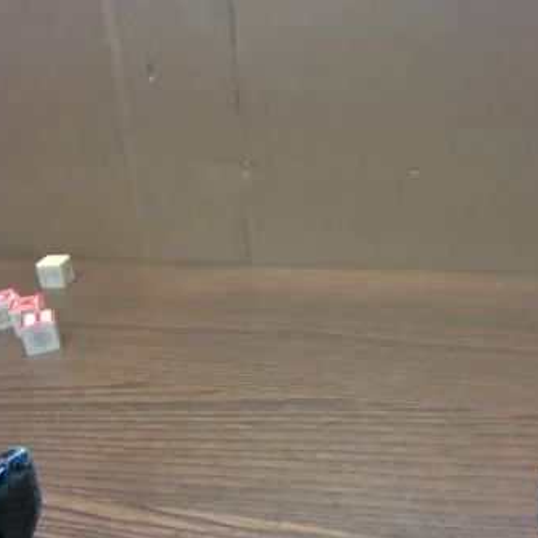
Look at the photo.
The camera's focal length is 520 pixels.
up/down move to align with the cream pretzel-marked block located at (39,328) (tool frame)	down by 16.3 cm
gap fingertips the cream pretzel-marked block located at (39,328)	44.7 cm
